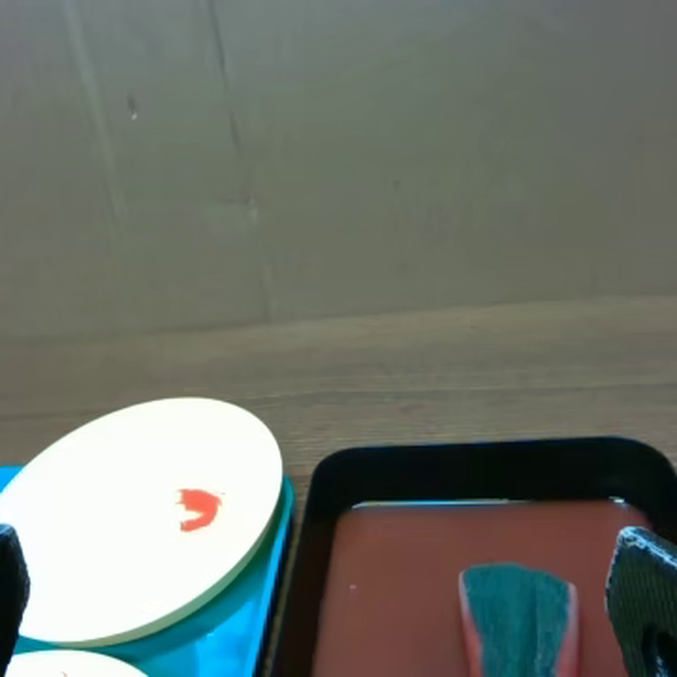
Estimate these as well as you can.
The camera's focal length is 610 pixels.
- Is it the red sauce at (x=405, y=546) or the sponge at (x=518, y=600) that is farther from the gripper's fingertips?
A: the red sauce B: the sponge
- A: the red sauce
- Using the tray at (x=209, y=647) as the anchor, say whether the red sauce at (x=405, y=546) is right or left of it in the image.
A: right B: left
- A: right
